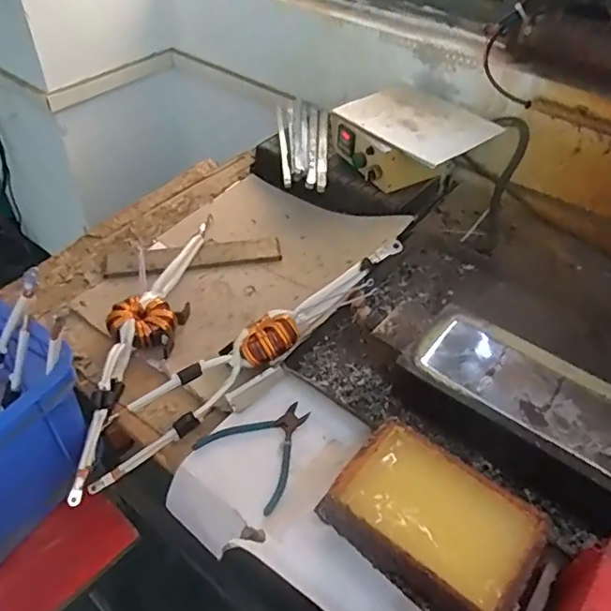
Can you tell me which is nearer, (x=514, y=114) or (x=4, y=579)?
(x=4, y=579)

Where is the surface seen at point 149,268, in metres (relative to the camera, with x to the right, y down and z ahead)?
(-0.264, -0.063, 0.938)

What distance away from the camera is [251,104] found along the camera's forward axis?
1.598m

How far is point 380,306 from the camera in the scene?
2.873ft

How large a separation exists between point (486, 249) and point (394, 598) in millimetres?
639

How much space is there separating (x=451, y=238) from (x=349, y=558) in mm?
615

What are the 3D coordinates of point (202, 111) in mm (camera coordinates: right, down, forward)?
(-294, -557, 1588)

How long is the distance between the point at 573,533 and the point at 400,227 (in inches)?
20.53

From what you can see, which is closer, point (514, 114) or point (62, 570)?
point (62, 570)

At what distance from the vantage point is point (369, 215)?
1.018 meters

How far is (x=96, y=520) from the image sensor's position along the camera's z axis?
2.291 feet

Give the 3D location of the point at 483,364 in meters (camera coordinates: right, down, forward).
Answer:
(0.221, 0.073, 0.688)

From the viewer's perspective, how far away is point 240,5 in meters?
1.357

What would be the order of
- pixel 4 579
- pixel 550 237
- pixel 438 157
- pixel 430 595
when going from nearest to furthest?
pixel 430 595 < pixel 4 579 < pixel 438 157 < pixel 550 237

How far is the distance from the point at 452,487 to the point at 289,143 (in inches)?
29.89

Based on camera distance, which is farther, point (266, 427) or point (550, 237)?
point (550, 237)

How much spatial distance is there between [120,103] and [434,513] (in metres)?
1.366

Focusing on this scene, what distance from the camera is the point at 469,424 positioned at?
0.709 metres

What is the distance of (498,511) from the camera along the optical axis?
1.876 feet

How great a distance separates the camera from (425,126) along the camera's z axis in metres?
1.020

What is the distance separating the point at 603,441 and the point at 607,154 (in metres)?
0.576

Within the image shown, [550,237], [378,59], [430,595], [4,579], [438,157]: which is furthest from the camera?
[378,59]

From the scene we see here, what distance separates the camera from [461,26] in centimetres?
111.0
